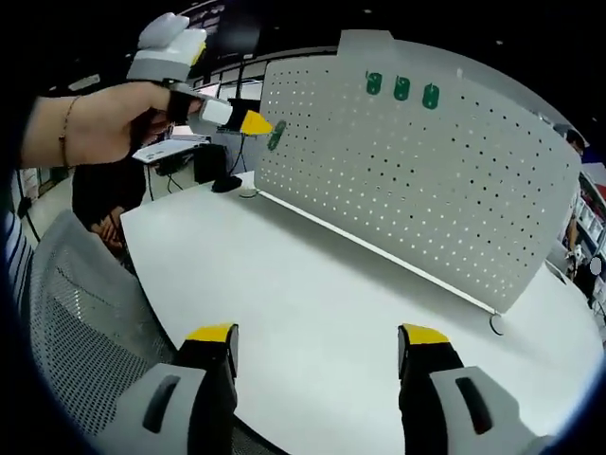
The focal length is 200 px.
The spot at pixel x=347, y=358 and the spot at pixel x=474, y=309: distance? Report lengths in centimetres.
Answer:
Roughly 29 centimetres.
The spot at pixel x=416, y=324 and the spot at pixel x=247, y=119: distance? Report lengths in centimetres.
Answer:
Roughly 35 centimetres.
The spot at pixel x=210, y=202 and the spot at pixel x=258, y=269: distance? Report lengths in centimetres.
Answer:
Roughly 28 centimetres.
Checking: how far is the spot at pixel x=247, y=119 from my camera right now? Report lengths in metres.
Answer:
Depth: 0.18 metres.
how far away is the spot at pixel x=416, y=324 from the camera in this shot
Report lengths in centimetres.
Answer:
Looks like 25 centimetres.
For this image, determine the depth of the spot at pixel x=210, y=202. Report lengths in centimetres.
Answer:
47 centimetres, roughly.
